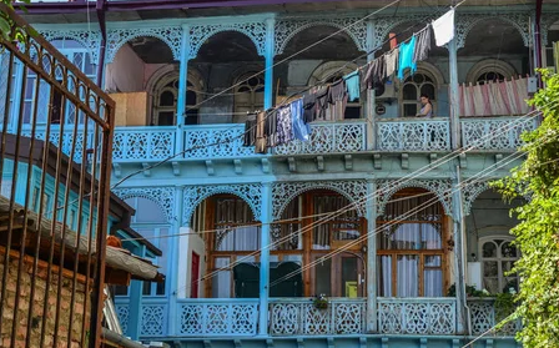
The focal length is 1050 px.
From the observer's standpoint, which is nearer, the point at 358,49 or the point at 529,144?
the point at 529,144

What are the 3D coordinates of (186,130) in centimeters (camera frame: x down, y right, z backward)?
(-92, -196, -2218)

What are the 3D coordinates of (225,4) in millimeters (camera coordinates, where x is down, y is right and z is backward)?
(-3614, -1156, -22364)

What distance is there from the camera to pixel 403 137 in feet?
70.1

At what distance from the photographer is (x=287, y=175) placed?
21.8m

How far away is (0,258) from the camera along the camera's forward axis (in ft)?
21.6

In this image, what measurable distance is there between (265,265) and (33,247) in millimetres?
14621

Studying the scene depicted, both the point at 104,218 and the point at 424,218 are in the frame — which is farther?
the point at 424,218

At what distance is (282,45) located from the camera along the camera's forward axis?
73.3 ft

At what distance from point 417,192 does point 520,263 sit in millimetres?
9502

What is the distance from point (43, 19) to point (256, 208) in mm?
6383

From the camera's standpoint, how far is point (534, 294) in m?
12.9

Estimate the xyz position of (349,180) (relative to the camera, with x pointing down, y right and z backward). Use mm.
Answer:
(128, 1443, -21486)

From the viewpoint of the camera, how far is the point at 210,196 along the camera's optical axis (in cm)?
2307

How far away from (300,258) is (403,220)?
239 centimetres

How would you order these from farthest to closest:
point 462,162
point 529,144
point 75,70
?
point 462,162 → point 529,144 → point 75,70

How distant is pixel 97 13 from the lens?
22.7m

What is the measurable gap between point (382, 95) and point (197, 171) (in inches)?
182

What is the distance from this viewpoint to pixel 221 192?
22.1 meters

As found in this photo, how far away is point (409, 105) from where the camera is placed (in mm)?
23757

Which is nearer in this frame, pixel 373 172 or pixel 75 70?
pixel 75 70

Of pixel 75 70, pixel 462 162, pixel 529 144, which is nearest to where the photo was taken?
pixel 75 70

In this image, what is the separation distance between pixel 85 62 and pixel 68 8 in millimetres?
1356
